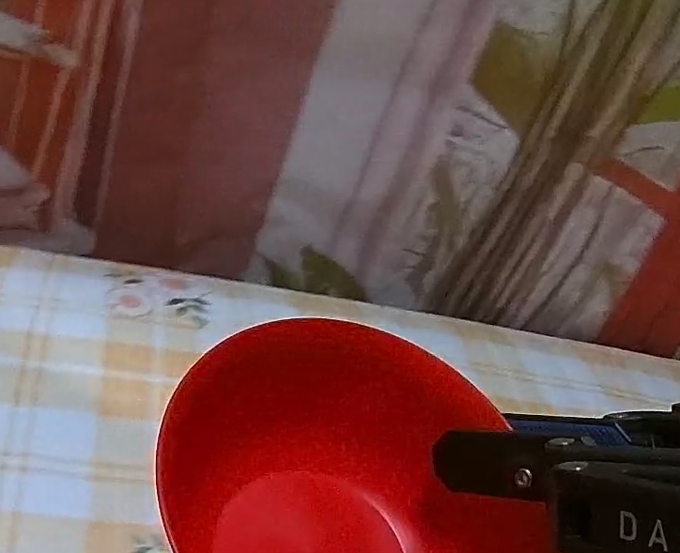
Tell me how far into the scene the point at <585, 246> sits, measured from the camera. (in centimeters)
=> 48cm
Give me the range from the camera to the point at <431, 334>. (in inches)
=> 16in
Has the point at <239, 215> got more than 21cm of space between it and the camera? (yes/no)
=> yes
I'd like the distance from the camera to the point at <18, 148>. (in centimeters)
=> 39cm
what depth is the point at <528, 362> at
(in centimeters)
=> 42cm
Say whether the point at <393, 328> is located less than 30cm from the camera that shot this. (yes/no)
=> no
